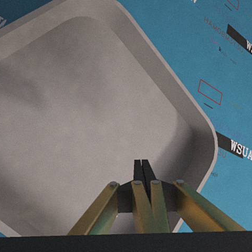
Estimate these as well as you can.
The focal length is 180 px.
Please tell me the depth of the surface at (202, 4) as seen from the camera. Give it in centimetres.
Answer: 32 cm
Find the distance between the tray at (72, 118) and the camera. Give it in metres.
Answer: 0.20 m
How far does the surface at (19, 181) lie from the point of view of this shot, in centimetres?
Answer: 17 cm
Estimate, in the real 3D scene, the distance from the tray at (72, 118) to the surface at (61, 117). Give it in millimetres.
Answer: 11 mm
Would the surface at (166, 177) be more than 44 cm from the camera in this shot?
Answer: nope
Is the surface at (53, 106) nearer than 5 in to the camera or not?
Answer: nope
